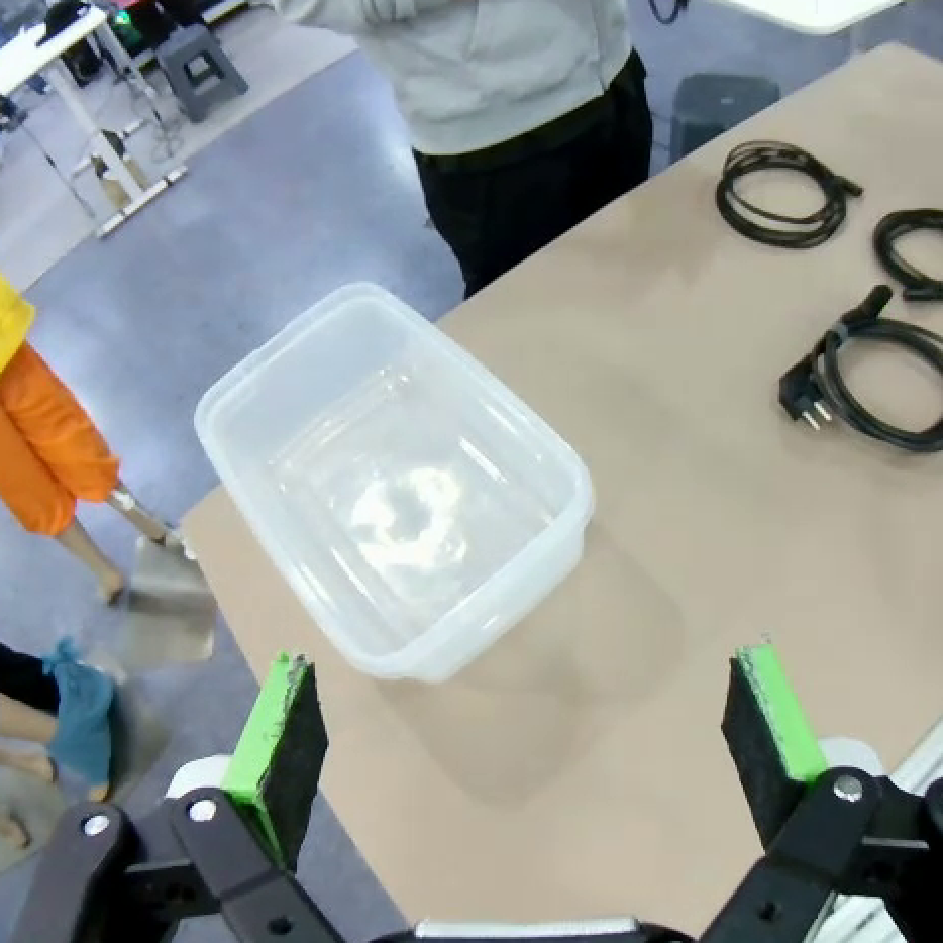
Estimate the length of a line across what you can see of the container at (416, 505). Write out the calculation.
True size: about 21.3 cm
Edge pixels: (282, 573), (505, 387)
Size in pixels = sqrt((505 - 282)^2 + (573 - 387)^2) = 290 px
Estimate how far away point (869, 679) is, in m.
0.49
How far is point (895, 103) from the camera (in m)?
0.81
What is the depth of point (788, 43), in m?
2.43
